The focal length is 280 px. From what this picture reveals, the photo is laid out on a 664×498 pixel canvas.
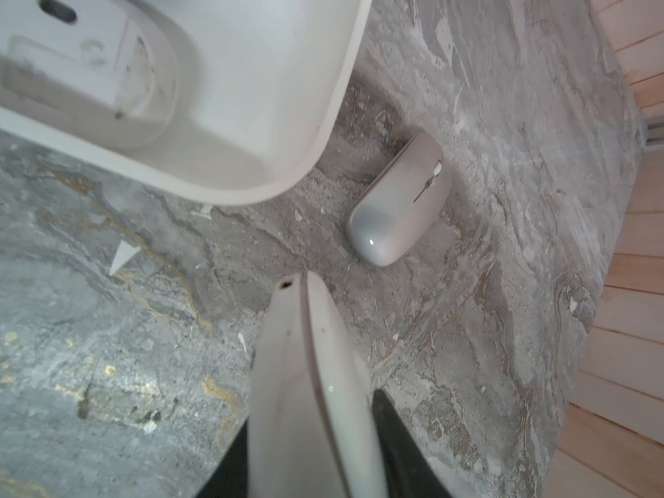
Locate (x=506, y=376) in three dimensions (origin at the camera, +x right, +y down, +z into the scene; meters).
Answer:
(0.202, 0.138, 0.331)

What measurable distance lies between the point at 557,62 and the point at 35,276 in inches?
20.21

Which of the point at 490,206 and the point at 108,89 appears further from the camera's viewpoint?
the point at 490,206

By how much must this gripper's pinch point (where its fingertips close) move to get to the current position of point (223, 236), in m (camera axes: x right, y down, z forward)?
(-0.067, -0.057, 0.079)

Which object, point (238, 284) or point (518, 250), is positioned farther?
point (518, 250)

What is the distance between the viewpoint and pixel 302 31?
187mm

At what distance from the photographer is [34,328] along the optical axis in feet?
0.447

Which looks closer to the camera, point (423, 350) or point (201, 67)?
point (201, 67)

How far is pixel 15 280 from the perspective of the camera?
0.132m

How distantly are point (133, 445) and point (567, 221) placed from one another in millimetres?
491

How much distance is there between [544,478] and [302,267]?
45.9cm

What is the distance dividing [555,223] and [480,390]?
216mm

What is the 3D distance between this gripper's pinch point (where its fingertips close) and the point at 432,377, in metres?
0.213

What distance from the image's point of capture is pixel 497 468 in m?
0.336

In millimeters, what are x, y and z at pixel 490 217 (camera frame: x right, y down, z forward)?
(166, -31, 296)

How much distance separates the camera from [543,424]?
379 mm

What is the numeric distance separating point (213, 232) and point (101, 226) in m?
0.056

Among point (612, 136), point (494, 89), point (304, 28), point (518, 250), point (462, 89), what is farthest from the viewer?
point (612, 136)

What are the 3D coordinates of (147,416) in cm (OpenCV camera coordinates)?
(-10.9, 9.2, 16.2)

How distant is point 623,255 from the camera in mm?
480

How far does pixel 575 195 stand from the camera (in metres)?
0.377

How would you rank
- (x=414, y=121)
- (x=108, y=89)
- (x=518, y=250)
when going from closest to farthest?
(x=108, y=89) < (x=414, y=121) < (x=518, y=250)

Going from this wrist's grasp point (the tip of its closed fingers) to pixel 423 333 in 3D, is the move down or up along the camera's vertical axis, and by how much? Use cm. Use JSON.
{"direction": "down", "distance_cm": 2.3}

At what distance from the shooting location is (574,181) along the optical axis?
37.1cm

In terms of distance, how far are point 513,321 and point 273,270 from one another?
0.295 metres

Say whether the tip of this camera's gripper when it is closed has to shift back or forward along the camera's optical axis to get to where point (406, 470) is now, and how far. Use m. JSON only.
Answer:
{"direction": "back", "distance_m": 0.035}

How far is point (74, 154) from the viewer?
8.9 cm
